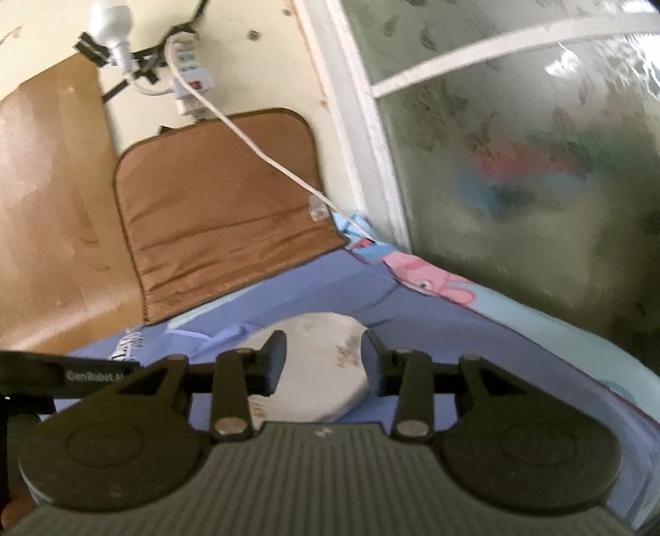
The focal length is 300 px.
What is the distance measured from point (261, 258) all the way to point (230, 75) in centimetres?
33.9

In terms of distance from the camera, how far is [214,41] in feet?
1.417

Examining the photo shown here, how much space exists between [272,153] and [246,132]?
0.060 meters

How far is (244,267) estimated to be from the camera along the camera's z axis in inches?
19.96

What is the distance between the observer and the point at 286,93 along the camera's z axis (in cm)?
51.0

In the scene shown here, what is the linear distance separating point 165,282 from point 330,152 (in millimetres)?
386

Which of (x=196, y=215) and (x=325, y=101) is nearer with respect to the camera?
(x=196, y=215)

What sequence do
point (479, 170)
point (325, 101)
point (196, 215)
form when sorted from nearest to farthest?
point (479, 170) → point (196, 215) → point (325, 101)

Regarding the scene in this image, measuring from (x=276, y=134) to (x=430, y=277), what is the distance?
0.371 metres

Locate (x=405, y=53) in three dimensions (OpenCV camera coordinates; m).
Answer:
(0.125, -0.315, 0.371)

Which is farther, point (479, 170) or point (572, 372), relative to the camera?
point (479, 170)

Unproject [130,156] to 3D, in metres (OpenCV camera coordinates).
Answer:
(-0.318, -0.179, 0.421)

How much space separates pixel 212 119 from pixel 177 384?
1.631 feet

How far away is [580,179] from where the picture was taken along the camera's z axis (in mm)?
227

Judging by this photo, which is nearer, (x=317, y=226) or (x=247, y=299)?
(x=247, y=299)

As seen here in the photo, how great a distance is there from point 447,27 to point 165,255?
547mm

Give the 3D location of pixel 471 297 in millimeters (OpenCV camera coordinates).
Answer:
(129, 28, 242)

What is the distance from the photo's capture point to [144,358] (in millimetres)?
299

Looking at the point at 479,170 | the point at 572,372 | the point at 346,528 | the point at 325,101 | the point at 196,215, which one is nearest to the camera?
the point at 346,528

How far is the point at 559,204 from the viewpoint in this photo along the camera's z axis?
0.267m

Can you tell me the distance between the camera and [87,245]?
1.427 feet

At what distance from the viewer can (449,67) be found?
0.314 m

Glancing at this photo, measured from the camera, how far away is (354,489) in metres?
0.040
